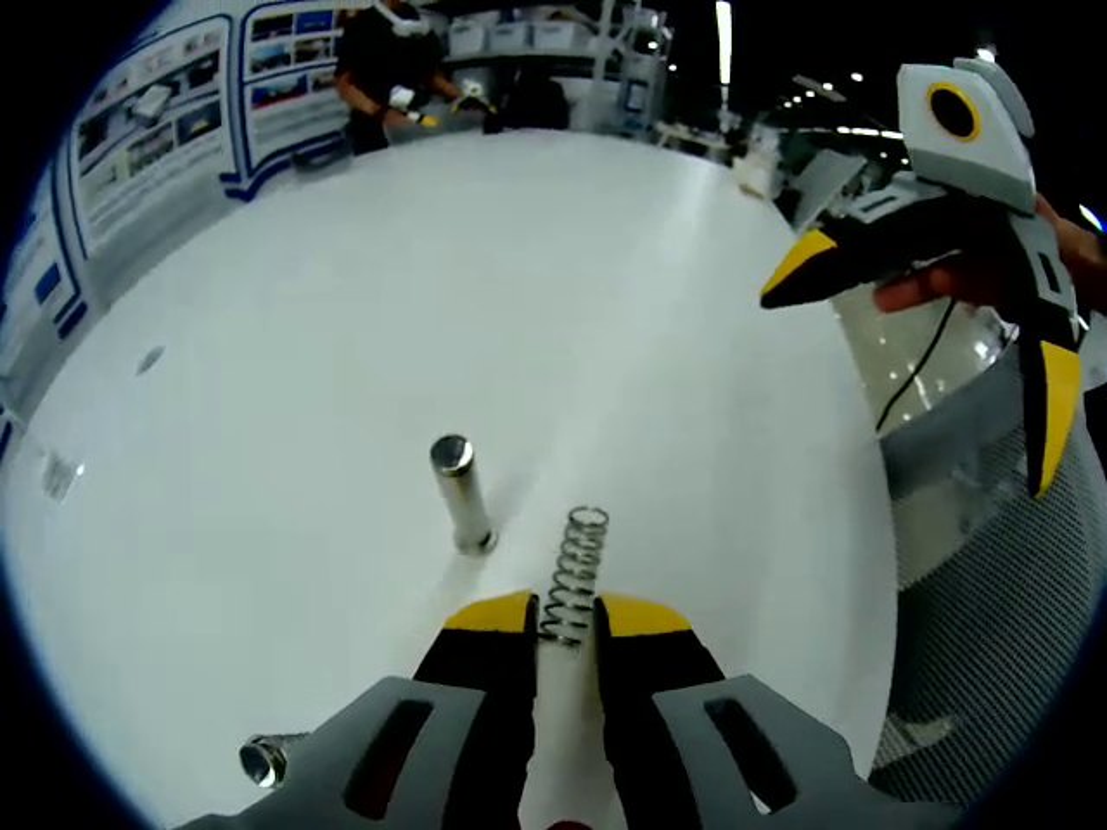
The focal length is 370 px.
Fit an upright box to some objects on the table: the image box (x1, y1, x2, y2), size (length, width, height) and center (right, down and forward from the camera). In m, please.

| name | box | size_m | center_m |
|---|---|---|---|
| silver metal cylinder | [431, 434, 496, 553] | [0.012, 0.012, 0.058] | [-0.027, 0.030, 0.110] |

